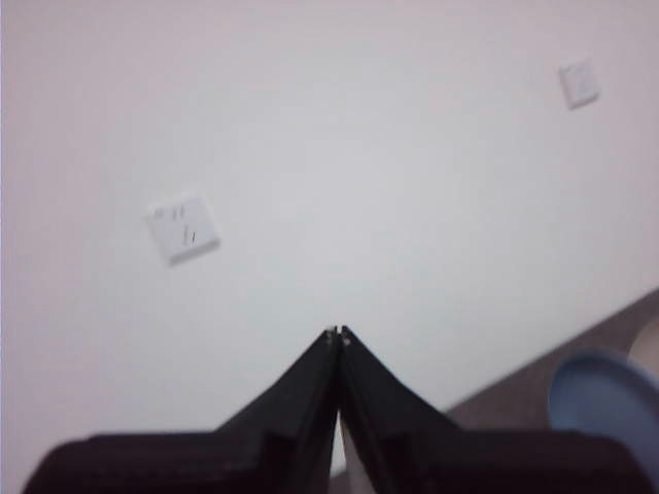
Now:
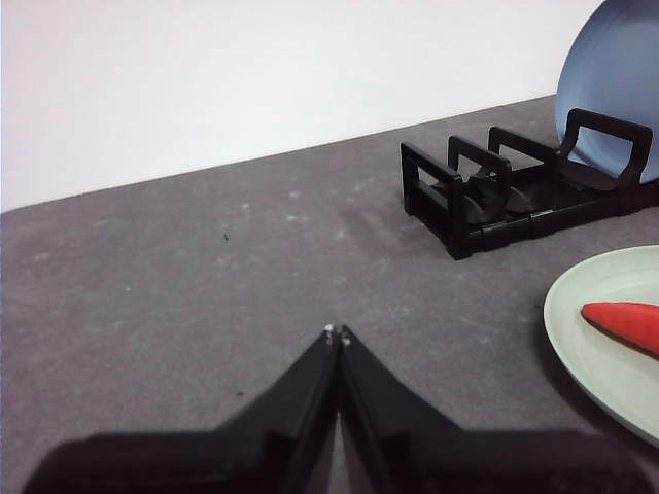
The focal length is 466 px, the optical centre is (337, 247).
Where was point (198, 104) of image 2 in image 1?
hidden
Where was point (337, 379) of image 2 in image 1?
on the gripper
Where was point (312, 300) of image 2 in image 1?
out of view
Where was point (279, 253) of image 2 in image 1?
out of view
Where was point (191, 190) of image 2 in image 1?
out of view
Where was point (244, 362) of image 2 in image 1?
out of view
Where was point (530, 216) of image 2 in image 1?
out of view
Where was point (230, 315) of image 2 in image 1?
out of view
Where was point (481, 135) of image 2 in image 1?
hidden
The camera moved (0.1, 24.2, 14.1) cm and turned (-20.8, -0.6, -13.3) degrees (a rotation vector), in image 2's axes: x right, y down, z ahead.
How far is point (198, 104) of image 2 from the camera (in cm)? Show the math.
Same point in image 1: hidden, so can't triangulate
Estimated depth ≈ 72.4 cm
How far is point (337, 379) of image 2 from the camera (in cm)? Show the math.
Same point in image 1: it moves with the camera, so can't triangulate
Estimated depth ≈ 11.3 cm
